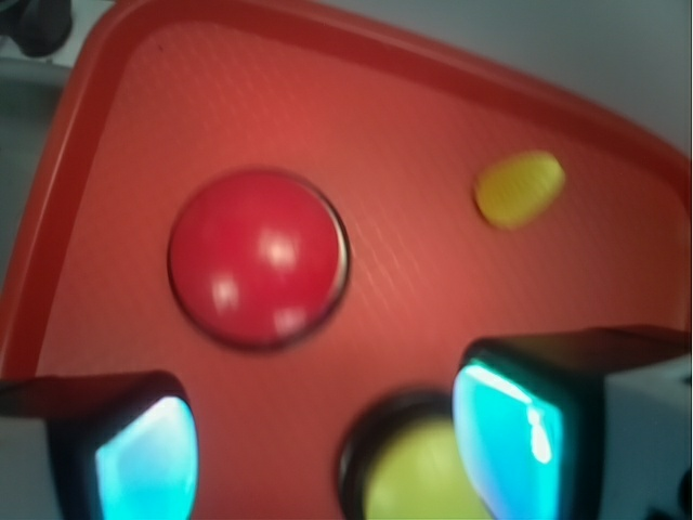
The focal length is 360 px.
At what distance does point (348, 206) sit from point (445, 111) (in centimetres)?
7.9

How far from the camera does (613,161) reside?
20.9 centimetres

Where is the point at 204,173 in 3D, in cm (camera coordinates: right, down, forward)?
(-6.2, -4.5, 17.5)

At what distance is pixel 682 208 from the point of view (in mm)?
216

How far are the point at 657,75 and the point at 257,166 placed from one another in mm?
286

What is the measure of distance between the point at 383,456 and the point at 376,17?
22.4 centimetres

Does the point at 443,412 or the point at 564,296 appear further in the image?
the point at 564,296

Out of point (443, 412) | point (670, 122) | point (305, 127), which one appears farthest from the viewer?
point (670, 122)

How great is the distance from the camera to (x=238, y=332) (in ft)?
0.471

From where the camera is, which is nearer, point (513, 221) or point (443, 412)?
point (443, 412)

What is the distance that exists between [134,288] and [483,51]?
9.11 inches

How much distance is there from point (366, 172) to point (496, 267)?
8.7 cm

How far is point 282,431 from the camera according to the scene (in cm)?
17.1

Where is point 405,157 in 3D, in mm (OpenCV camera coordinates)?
(41, -57, 190)

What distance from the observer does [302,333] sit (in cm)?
15.1

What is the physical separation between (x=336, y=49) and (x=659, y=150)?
21.4 centimetres

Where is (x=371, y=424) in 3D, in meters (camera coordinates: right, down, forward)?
(0.020, 0.076, 0.169)

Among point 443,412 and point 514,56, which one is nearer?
point 443,412

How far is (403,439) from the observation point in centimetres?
15.0

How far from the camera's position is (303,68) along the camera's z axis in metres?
0.186

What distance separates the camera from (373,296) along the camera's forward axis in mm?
182

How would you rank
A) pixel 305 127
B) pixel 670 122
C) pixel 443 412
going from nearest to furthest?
1. pixel 443 412
2. pixel 305 127
3. pixel 670 122

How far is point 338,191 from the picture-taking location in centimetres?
18.4
